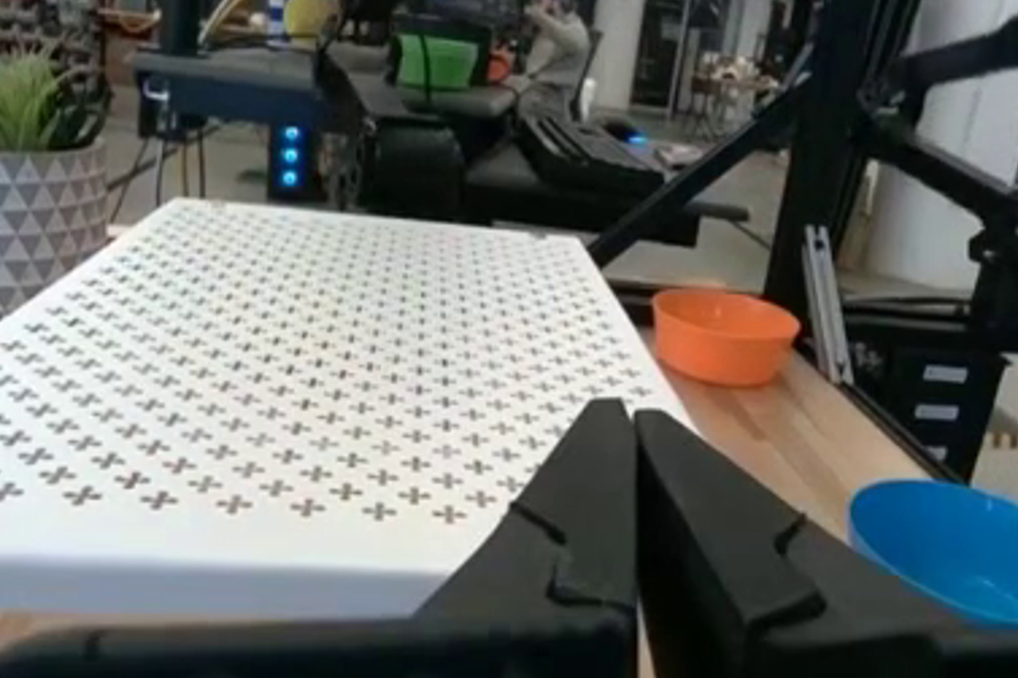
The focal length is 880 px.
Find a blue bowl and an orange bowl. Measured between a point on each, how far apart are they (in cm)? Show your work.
Blue bowl: at (959, 541), depth ~ 45.3 cm
Orange bowl: at (735, 349), depth ~ 68.8 cm
Gap in the image plane ~ 11.0 cm
Depth gap = 68.8 - 45.3 = 23.5 cm
Total distance = sqrt(gap in the image plane**2 + depth gap**2) = sqrt(11.0**2 + 23.5**2) = 25.9 cm
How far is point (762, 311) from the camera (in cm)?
74.8
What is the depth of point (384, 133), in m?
0.708
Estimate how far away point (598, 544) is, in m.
0.070
